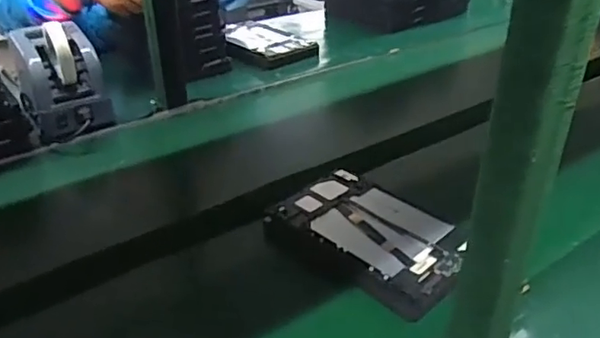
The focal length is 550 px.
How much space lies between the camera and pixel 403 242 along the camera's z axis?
2.153 feet

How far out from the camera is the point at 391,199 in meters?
0.73

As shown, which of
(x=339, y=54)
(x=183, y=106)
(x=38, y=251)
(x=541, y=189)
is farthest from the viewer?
(x=339, y=54)

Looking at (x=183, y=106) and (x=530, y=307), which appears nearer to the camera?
(x=530, y=307)

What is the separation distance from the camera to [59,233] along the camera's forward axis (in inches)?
36.11

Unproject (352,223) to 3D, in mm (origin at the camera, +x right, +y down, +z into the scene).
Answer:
(66, 67, 684)

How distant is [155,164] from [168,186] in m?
0.06

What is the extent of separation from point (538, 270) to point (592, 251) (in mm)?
79

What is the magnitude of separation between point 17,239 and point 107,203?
16.9 cm

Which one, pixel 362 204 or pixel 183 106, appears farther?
pixel 183 106

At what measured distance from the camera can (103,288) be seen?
731 millimetres

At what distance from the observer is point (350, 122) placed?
5.149ft

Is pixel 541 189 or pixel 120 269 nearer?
pixel 541 189

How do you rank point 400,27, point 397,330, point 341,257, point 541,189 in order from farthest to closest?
1. point 400,27
2. point 341,257
3. point 397,330
4. point 541,189

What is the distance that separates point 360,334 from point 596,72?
88.5 centimetres

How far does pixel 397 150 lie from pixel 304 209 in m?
0.20

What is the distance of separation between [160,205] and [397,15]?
0.73 m

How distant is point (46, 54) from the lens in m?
0.88

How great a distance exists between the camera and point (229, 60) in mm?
1124

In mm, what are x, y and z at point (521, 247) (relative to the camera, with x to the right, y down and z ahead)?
(180, 64, 445)

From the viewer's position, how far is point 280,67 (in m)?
1.21

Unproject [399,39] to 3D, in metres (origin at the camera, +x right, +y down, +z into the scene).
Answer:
(0.246, -0.319, 1.373)

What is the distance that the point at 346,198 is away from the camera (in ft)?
2.42
